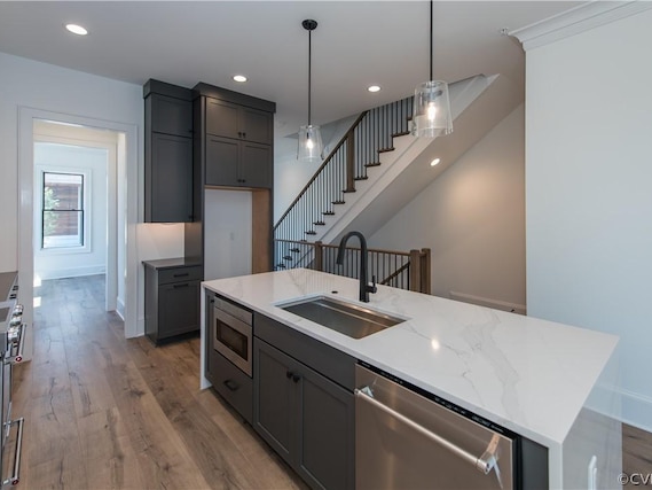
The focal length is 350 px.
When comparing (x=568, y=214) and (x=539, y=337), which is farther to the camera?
(x=568, y=214)

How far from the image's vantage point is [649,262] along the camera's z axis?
7.50 ft

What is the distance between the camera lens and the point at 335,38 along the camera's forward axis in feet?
9.36

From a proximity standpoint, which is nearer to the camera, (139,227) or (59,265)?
(139,227)

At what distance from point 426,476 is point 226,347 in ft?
5.24

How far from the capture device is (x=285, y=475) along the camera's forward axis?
1863mm

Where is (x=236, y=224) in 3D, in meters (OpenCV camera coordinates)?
(-1.22, -0.28, 4.71)

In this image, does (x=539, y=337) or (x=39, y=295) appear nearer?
(x=539, y=337)

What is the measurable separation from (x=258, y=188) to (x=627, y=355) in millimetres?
3878

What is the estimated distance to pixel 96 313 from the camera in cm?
481

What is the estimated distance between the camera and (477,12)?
8.18 feet

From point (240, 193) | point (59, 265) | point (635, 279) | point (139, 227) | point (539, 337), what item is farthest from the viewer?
point (59, 265)

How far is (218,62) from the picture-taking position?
3277mm

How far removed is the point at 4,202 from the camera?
10.3 feet

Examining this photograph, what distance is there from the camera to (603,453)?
1.21 metres

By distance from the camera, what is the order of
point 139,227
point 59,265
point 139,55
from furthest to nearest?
point 59,265
point 139,227
point 139,55

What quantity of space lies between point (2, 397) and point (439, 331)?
2035 mm

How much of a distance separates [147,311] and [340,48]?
136 inches

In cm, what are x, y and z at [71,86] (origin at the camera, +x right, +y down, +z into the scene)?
(-255, -158, 345)

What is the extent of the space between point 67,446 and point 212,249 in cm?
270

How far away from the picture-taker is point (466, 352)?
4.25 feet

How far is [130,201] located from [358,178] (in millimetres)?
2983

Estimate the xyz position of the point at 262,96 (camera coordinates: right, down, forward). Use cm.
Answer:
(-77, -181, 423)
